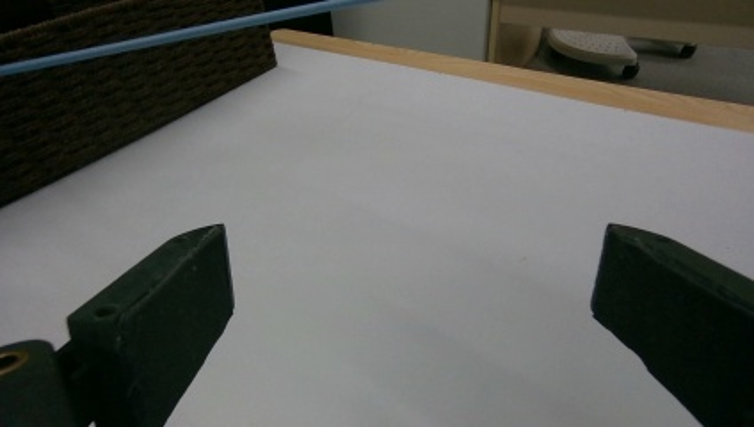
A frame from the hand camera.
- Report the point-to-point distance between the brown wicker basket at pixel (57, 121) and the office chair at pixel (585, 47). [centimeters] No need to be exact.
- 182 cm
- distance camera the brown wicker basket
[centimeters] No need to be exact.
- 36 cm
